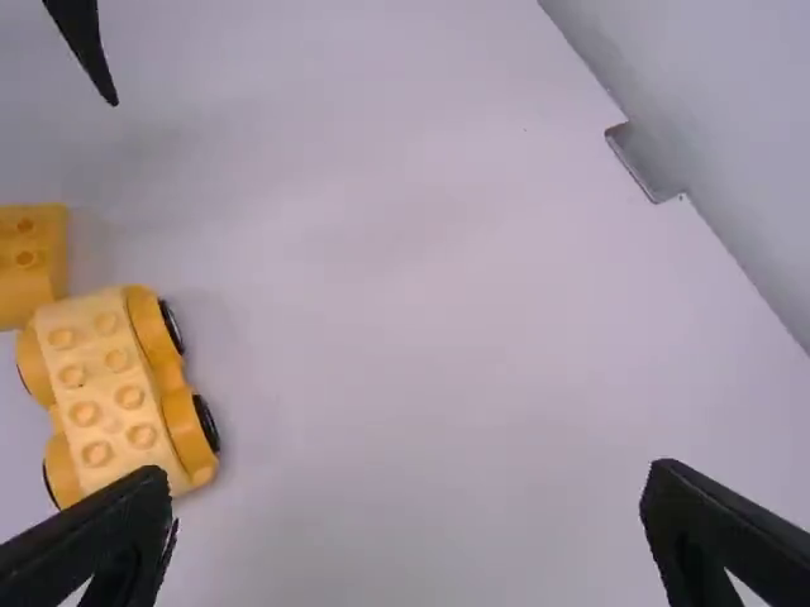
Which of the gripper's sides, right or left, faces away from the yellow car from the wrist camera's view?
right
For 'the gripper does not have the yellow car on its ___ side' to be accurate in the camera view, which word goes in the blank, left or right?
right
